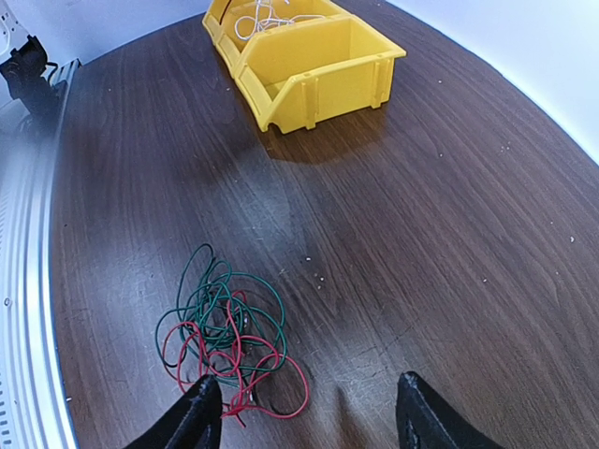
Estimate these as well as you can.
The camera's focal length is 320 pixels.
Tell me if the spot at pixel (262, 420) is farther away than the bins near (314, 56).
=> No
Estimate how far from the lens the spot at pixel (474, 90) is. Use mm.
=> It's about 391 mm away.
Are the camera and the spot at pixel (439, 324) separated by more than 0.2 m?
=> Yes
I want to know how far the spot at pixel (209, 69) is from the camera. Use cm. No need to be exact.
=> Roughly 45 cm.
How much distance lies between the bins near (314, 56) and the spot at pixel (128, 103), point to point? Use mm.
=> The distance is about 293 mm.
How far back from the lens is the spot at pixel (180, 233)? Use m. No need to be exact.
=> About 0.30 m.
